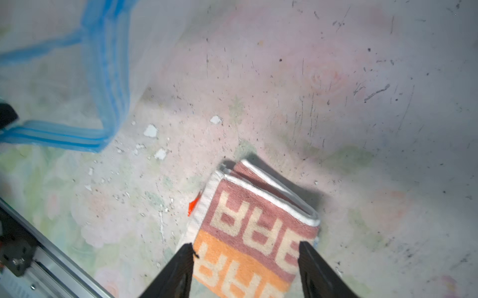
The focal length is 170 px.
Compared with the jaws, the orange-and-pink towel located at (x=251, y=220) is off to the right.
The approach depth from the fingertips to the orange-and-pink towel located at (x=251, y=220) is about 3.3 inches.
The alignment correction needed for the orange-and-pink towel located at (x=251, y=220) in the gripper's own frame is 0.4 inches right and 2.6 inches down.
